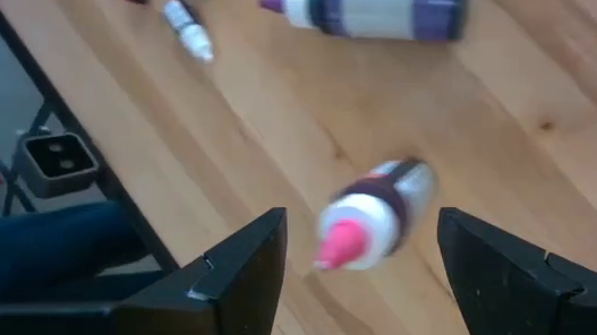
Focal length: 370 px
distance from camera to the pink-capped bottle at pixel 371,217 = 5.3 inches.
